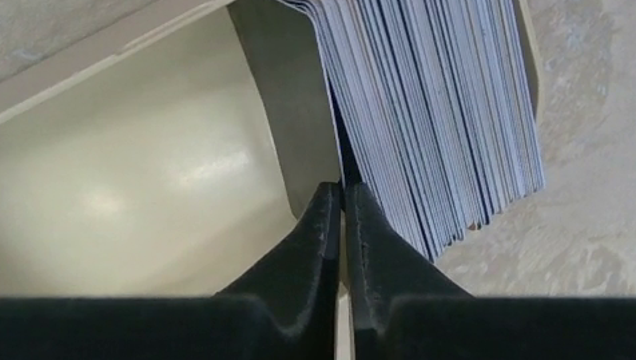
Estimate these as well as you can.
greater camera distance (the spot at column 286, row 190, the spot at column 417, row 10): the spot at column 286, row 190
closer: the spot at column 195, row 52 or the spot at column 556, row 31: the spot at column 195, row 52
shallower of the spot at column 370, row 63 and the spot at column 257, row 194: the spot at column 370, row 63
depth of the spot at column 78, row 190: 185 millimeters
